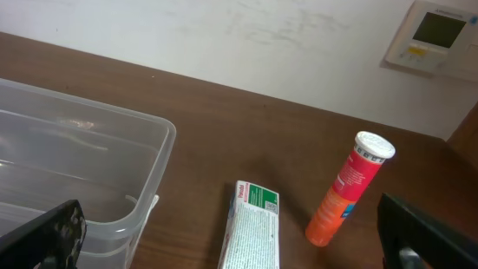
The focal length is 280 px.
[request] Across the image, toward the container seen at column 45, row 147, which way does the white cap seen at column 375, row 144 need to go? Left or right?
[reply] left
[request] In the direction the gripper is pointing, would moving 30 centimeters take the fingertips beyond the container seen at column 45, row 147? True or false?
[reply] true
[request] Will moving the gripper forward by 10 centimeters overshoot the white cap seen at column 375, row 144 at the fingertips? True or false?
[reply] false
